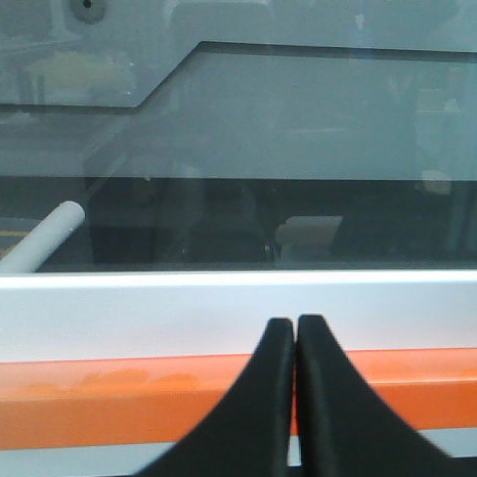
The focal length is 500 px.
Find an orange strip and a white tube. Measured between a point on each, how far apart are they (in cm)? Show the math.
Orange strip: pixel (146, 399), depth: about 19.4 cm
White tube: pixel (28, 255), depth: about 56.0 cm
Offset in the image plane: about 24.1 cm
Depth offset = 56.0 - 19.4 = 36.6 cm
Distance = sqrt(offset in the image plane^2 + depth offset^2) = sqrt(24.1^2 + 36.6^2) = 43.8 cm
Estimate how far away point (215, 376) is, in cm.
20.5
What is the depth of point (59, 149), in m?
0.907
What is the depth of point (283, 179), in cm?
96.7
